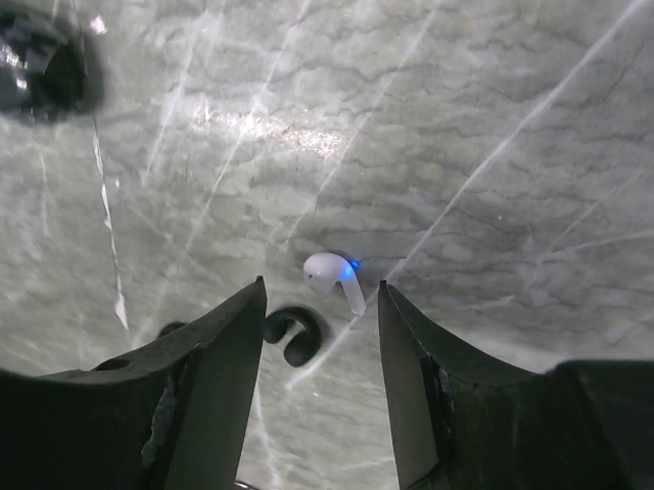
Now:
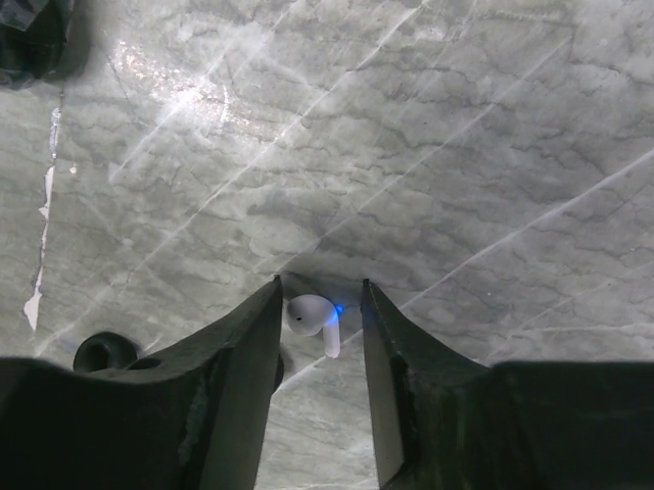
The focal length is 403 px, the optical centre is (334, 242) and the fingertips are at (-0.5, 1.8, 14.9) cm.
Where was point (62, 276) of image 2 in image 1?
[133, 277]
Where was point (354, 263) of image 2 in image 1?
[354, 214]
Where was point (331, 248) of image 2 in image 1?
[329, 203]
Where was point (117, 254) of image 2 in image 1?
[164, 249]
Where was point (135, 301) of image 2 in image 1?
[188, 289]
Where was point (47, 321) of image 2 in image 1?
[133, 319]
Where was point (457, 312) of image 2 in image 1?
[472, 246]
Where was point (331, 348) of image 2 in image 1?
[357, 306]
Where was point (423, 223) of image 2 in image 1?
[406, 155]
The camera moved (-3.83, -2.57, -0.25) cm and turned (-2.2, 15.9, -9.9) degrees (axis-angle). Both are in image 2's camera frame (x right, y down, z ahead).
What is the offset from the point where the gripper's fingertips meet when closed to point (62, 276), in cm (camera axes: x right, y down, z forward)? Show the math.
In image 1: (133, 277)
Lens distortion: small
Without the rotation = (133, 277) rotated by (2.2, -15.9, 9.9) degrees = (-36, 214)
Shift in x = -36 - 62 = -98 px
Pixels from centre = -36 - 334 = -370 px
Depth = (focal length * move right - pixels from centre * move ahead) / shift = (403 * (-3.83) - (-370) * (-0.25)) / (-98) = (-1543.49 - 92.5) / (-98) = -1635.99 / (-98) = 16.7 cm
Right of the camera = (x - centre x) * depth / focal length = (62 - 334) * 16.7 / 403 = -11.3 cm
Down from the camera = (y - centre y) * depth / focal length = (276 - 242) * 16.7 / 403 = 1.4 cm
From the fingertips = (right, down, depth) - fingertips = (-11.3, 1.4, 16.7) - (-0.5, 1.8, 14.9) = (-10.8, -0.4, 1.8) cm
Between the fingers? no
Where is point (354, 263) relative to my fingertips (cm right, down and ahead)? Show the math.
In image 1: (354, 214)
Lens distortion: small
Without the rotation = (354, 214) rotated by (2.2, -15.9, 9.9) degrees = (247, 192)
Shift in x = 247 - 354 = -107 px
Pixels from centre = 247 - 334 = -87 px
Depth = (focal length * move right - pixels from centre * move ahead) / shift = (403 * (-3.83) - (-87) * (-0.25)) / (-107) = (-1543.49 - 21.75) / (-107) = -1565.24 / (-107) = 14.6 cm
Right of the camera = (x - centre x) * depth / focal length = (354 - 334) * 14.6 / 403 = 0.7 cm
Down from the camera = (y - centre y) * depth / focal length = (263 - 242) * 14.6 / 403 = 0.8 cm
From the fingertips = (right, down, depth) - fingertips = (0.7, 0.8, 14.6) - (-0.5, 1.8, 14.9) = (1.2, -1.0, -0.3) cm
Between the fingers? maybe
